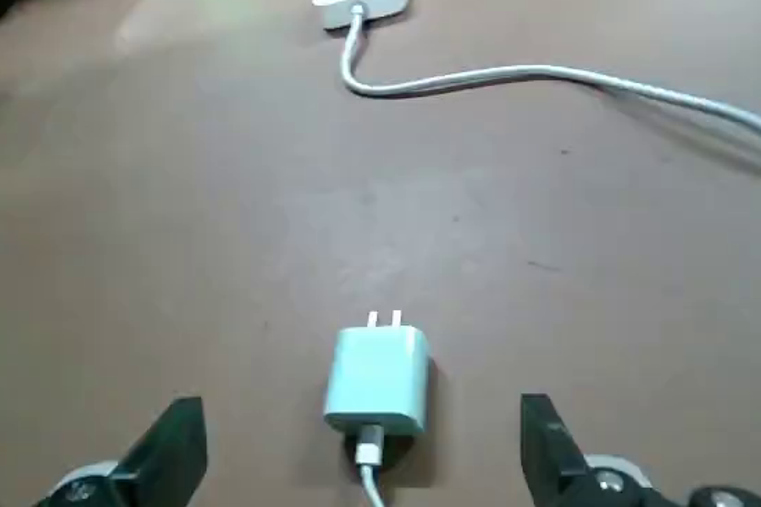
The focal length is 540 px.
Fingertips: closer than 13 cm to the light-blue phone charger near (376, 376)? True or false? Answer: True.
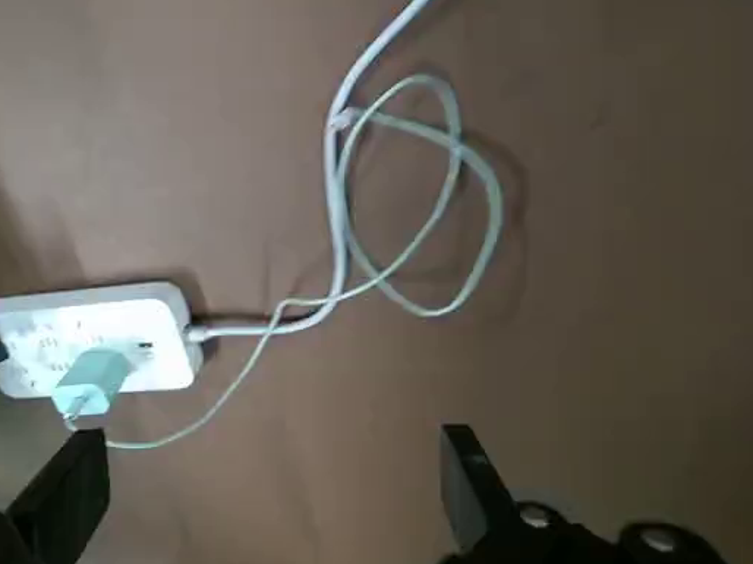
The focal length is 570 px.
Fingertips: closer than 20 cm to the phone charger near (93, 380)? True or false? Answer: False.
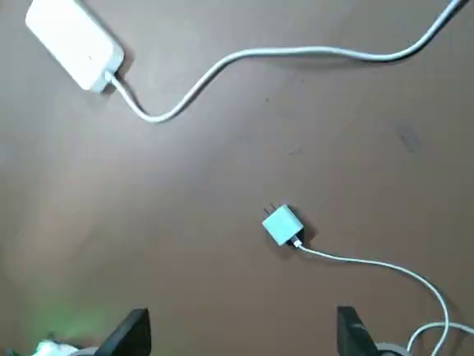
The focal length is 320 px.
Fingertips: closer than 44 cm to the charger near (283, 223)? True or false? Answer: True.
